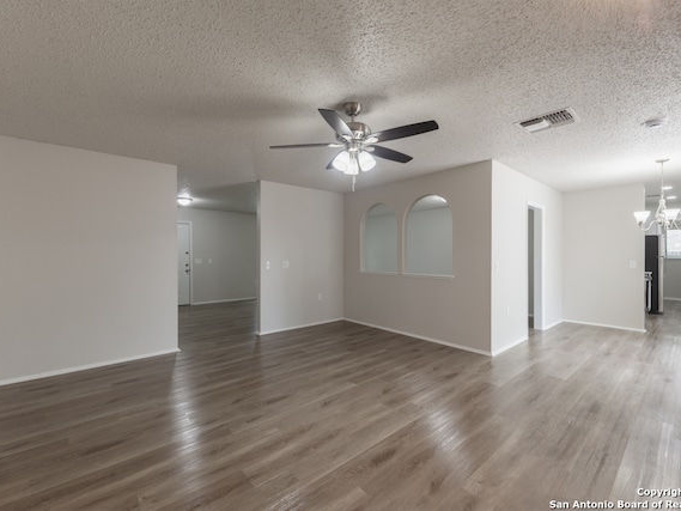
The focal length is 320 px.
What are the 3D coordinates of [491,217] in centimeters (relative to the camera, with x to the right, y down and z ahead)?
(191, -48, 404)

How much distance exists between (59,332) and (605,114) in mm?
5643

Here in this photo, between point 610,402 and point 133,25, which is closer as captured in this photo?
point 133,25

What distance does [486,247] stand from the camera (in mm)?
4073

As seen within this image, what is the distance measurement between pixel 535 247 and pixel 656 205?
472 centimetres

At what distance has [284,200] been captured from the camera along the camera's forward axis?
5.44m

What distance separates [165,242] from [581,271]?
22.6 feet

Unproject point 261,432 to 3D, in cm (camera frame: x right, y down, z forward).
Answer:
(-58, 130, 232)

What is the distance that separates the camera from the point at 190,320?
6.29m

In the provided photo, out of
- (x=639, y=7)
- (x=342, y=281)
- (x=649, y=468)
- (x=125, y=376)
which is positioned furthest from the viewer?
(x=342, y=281)

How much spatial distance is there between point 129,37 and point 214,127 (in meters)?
1.22

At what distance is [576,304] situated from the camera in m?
5.89

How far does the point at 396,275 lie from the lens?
5.30m

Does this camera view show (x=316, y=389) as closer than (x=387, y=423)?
No

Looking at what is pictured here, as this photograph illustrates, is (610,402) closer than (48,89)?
No

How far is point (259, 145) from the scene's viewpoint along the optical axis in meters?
3.44

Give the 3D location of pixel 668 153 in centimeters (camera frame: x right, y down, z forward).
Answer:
(372, -115, 363)

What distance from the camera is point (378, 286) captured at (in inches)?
221

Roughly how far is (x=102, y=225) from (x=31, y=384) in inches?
68.9

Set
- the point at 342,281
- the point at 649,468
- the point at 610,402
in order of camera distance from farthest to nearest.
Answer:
the point at 342,281 → the point at 610,402 → the point at 649,468

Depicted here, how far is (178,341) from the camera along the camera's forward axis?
472cm

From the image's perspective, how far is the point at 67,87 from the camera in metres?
2.24

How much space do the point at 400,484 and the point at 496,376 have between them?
6.72ft
